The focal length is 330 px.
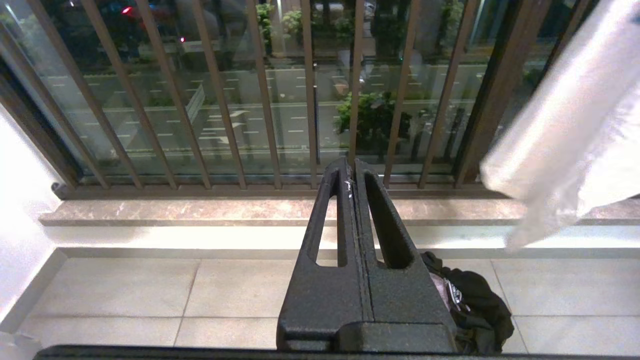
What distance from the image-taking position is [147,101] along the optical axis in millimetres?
939

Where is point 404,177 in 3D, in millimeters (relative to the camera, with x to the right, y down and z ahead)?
(296, -18, 1152)

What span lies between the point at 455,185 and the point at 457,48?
489 mm

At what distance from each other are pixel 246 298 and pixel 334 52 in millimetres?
895

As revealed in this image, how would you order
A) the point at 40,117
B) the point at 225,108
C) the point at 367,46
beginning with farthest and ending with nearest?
the point at 40,117 → the point at 225,108 → the point at 367,46

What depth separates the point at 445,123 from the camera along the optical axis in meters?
1.001

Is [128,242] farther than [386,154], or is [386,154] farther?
[128,242]

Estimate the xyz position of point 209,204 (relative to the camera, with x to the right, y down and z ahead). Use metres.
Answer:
(-0.394, 0.079, 1.161)

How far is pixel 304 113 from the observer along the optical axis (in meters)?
0.960

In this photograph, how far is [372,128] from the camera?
1002 mm

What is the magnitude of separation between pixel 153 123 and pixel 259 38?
17.53 inches

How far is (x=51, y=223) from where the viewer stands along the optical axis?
1.160 meters

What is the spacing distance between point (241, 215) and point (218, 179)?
0.154 meters

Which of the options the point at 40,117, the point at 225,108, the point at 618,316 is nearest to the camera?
the point at 225,108

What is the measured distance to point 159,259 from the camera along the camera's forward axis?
1.315 m

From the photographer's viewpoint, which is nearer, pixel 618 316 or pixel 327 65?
pixel 327 65

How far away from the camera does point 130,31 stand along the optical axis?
31.23 inches

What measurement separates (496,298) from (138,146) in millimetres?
1126

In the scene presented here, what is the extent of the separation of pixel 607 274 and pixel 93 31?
1.843 m

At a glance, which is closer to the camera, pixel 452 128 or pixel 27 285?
pixel 452 128

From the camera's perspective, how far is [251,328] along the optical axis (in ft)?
3.695

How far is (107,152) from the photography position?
3.605ft

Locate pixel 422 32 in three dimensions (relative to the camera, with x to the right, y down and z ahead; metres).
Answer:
(0.248, -0.363, 0.793)
